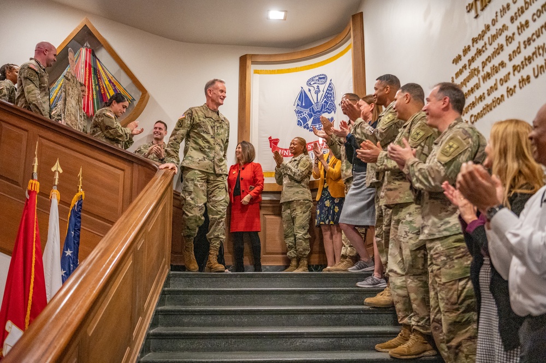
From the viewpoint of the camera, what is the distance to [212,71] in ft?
21.4

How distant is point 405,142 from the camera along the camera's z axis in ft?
8.21

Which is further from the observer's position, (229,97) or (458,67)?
(229,97)

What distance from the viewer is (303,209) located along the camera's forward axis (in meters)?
5.00

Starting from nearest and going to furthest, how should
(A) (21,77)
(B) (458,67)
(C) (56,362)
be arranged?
(C) (56,362)
(B) (458,67)
(A) (21,77)

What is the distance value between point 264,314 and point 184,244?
1301 mm

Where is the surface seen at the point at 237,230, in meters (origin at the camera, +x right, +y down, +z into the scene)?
(-0.37, 0.51, 5.01)

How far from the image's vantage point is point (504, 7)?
2.63 meters

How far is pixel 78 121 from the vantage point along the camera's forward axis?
496cm

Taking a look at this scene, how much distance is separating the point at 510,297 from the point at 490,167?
0.73 metres

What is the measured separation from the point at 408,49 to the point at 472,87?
4.29 feet

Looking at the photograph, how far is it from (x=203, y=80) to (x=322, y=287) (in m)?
3.72

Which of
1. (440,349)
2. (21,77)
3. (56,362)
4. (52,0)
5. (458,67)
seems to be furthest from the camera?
(52,0)

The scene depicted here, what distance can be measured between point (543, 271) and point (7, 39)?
5.85 metres

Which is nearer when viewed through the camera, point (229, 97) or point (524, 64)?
point (524, 64)

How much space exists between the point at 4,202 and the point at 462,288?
341cm

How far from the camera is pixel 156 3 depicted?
5793 mm

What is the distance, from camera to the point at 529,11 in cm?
237

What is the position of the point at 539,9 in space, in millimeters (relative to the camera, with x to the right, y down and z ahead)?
(1264, -818, 2277)

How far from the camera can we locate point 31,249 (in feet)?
9.24

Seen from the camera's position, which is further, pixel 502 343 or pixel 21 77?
pixel 21 77

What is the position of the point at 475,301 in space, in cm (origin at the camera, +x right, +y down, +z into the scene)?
(91, 54, 216)

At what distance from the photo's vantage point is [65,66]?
568 centimetres
